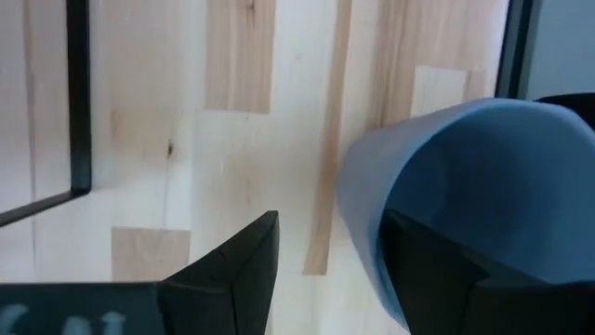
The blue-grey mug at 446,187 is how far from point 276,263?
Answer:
My estimate is 0.133 metres.
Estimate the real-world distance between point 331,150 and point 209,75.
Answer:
That's roughly 0.084 metres.
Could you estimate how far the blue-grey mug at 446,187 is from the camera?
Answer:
Depth: 0.185 metres.
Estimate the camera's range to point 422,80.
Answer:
That's 0.184 metres.
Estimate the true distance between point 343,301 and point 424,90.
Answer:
Best guess: 0.145 metres.
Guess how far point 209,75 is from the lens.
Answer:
0.174 metres or so.
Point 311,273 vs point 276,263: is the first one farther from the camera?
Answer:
yep
